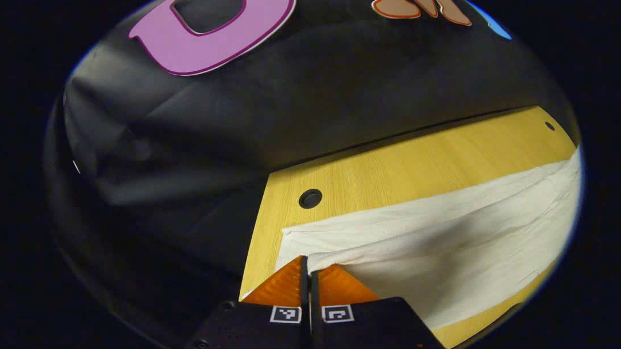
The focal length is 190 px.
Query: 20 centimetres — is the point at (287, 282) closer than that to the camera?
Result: Yes
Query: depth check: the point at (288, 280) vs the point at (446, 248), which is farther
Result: The farther one is the point at (446, 248).
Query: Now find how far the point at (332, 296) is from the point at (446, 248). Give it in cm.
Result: Best guess: 13.3 centimetres.
